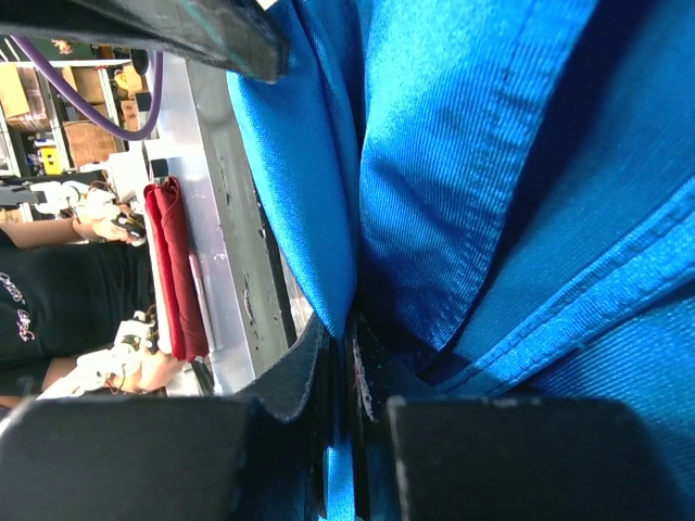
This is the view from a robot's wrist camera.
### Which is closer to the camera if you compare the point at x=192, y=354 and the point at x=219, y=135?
The point at x=219, y=135

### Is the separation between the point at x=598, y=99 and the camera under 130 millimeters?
Yes

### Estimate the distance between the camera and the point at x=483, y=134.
76 millimeters

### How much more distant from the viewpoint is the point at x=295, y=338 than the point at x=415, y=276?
144 millimeters

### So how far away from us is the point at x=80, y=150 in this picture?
3109 millimeters

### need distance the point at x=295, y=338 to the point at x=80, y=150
3555 millimeters

